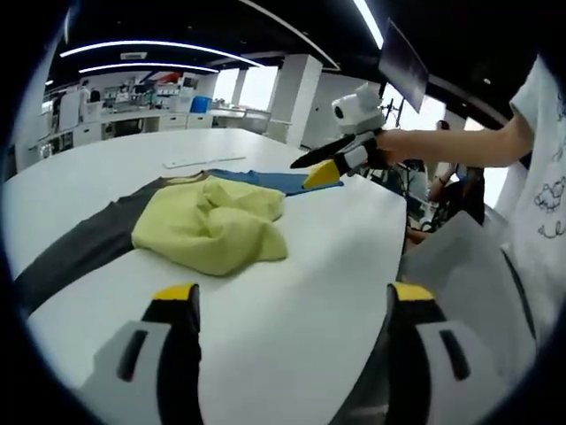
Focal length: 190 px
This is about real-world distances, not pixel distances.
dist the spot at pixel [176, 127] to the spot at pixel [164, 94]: 4.52 m
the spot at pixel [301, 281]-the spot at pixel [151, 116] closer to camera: The spot at pixel [301, 281]
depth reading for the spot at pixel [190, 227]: 0.25 m
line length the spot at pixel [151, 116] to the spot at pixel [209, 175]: 2.17 m
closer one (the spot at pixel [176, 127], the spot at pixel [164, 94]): The spot at pixel [176, 127]
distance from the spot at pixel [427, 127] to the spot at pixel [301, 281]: 5.35 m
